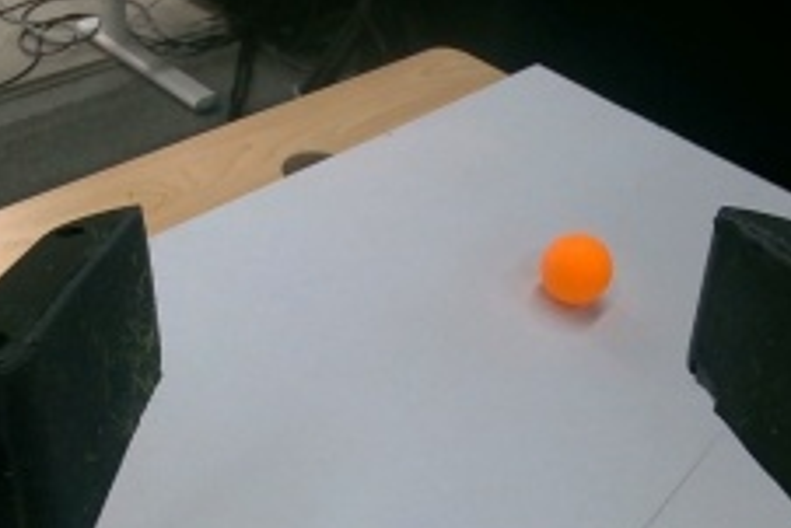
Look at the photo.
- In this image, is the orange ball narrower than 2cm? (Y/N)
= N.
- How far off is the orange ball from whoever took this picture? (Unit: centimetres) Roughly is fine.
= 42
